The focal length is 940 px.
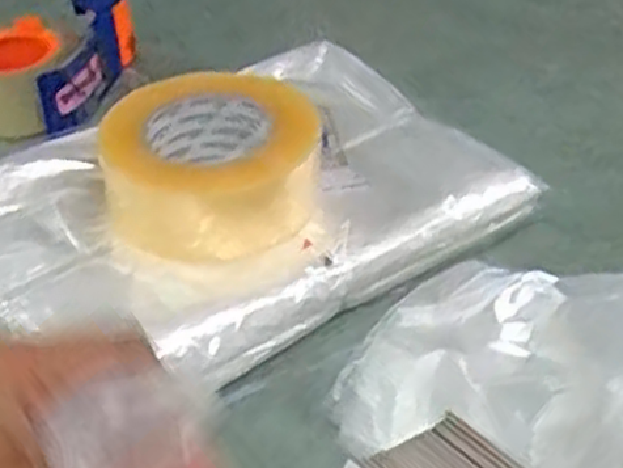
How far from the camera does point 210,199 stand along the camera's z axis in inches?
21.09

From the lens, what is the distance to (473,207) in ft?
1.96

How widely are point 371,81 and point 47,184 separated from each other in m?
0.25

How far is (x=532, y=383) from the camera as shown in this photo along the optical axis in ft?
1.44

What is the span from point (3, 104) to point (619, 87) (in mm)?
493

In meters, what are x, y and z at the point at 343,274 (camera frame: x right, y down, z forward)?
(0.018, 0.023, 0.545)

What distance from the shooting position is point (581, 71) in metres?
0.81

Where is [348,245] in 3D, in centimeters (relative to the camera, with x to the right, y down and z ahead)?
(2.1, 0.7, 55.2)

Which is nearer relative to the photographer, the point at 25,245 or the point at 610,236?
the point at 25,245

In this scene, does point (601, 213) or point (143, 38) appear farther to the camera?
point (143, 38)

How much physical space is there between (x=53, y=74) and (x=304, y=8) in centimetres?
30.1

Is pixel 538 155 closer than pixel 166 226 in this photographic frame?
No

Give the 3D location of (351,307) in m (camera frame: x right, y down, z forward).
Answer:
(0.023, 0.043, 0.554)

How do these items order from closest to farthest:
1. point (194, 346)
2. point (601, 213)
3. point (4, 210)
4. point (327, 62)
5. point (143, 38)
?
point (194, 346)
point (4, 210)
point (601, 213)
point (327, 62)
point (143, 38)

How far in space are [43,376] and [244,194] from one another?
0.32 metres

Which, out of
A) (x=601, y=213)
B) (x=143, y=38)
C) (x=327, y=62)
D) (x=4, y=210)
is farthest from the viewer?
(x=143, y=38)

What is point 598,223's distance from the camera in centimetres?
63.7

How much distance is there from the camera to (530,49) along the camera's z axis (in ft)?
2.75

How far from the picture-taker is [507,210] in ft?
1.99

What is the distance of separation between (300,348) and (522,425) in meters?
0.15

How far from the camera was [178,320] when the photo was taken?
0.51 meters

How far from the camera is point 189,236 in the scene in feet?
1.81

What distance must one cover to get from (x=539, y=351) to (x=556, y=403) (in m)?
0.03
